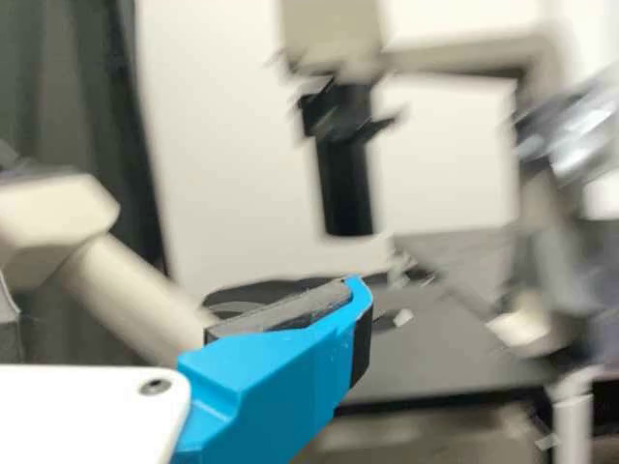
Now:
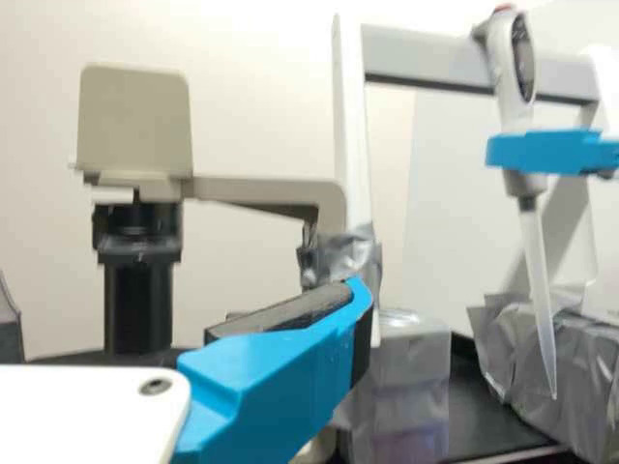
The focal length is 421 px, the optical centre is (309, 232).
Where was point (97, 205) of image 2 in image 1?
[296, 98]
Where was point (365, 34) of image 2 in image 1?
out of view
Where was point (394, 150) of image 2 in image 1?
hidden
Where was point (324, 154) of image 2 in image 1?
hidden
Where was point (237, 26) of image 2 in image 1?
out of view
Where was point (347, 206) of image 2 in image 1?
[565, 59]
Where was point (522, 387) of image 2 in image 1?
out of view
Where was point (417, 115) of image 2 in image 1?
out of view
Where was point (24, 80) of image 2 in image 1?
[174, 44]
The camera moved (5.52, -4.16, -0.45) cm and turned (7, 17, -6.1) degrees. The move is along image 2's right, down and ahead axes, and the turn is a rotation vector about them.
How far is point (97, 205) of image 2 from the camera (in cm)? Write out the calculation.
Same point in image 1: (296, 98)
Lens distortion: small
Without the rotation = (296, 98) rotated by (-7, -17, 6.1) degrees = (181, 141)
Disparity in x = 181 - 97 = 84 px
Pixels from centre = 181 - 309 = -128 px
Depth = (focal length · move right - pixels from centre · move ahead) / disparity = (421 · 5.52 - (-128) · (-0.45)) / 84 = (2323.92 - 57.6) / 84 = 2266.32 / 84 = 27.0 cm
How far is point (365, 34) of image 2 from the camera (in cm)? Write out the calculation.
Same point in image 1: out of view, so can't triangulate
Estimated depth ≈ 37.1 cm
